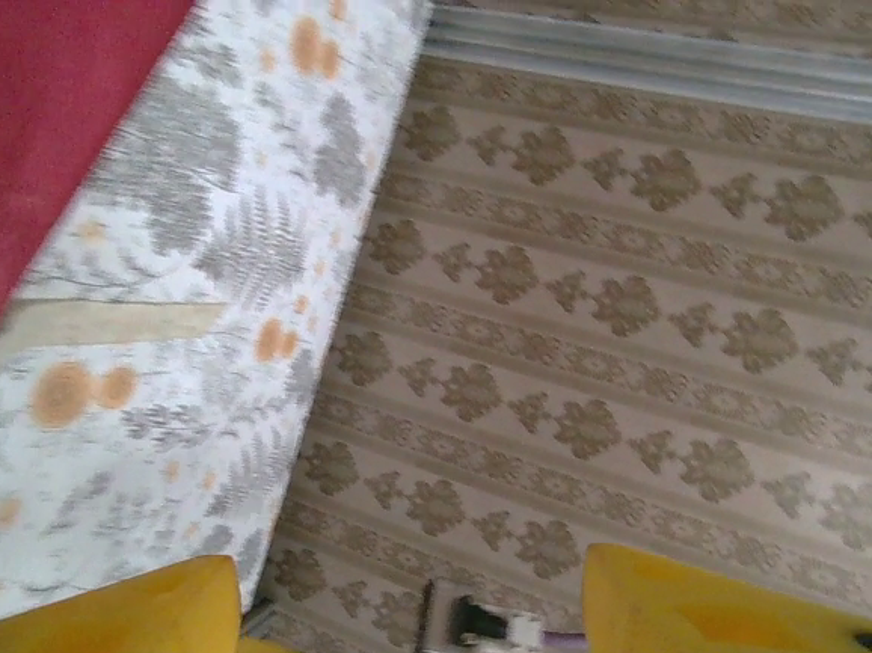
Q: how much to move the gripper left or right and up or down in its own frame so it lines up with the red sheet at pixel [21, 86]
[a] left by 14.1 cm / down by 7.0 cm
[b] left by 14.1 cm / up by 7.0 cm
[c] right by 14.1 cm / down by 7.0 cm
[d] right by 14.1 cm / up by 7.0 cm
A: b
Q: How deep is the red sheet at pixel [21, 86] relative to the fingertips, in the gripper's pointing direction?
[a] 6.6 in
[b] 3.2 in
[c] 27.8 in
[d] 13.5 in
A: a
